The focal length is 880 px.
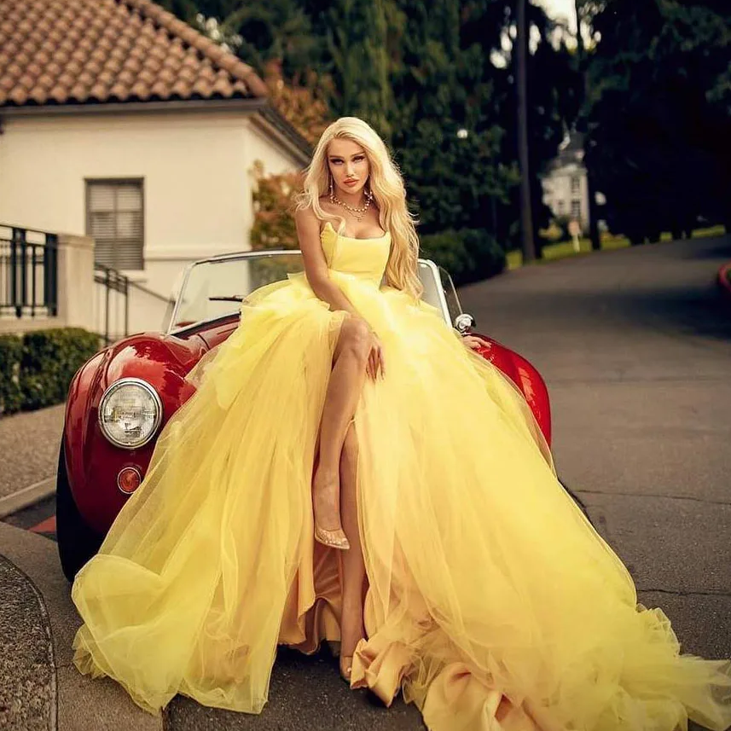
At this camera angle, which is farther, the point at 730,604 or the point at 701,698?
the point at 730,604

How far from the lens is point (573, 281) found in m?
25.2

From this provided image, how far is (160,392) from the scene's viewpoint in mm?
3412

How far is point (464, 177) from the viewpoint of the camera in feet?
93.2

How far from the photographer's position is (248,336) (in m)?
3.11

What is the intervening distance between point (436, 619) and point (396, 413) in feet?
2.21

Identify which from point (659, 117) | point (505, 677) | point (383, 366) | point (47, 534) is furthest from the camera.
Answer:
point (659, 117)

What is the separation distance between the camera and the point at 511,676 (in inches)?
98.4

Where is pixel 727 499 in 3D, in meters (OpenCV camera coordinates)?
(2.13, 0.79, 5.17)

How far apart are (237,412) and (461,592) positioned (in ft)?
3.12

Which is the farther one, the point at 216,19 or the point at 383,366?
the point at 216,19

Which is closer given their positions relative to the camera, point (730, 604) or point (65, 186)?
point (730, 604)

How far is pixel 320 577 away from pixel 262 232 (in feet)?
40.6

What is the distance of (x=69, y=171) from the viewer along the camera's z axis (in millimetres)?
14757

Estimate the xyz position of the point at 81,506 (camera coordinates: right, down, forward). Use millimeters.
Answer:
(-1113, 551, 3424)

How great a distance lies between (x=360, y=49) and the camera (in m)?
25.7

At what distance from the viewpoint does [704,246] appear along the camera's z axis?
115 ft

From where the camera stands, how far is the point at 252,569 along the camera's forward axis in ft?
9.21

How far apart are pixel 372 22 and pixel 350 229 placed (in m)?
24.7

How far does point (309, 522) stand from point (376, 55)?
81.1ft

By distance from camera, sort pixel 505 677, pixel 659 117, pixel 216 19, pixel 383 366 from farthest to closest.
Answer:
pixel 216 19 > pixel 659 117 > pixel 383 366 > pixel 505 677

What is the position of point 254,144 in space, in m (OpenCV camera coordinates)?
(-1.91, -3.81, 15.08)

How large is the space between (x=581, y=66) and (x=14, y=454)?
11352 millimetres
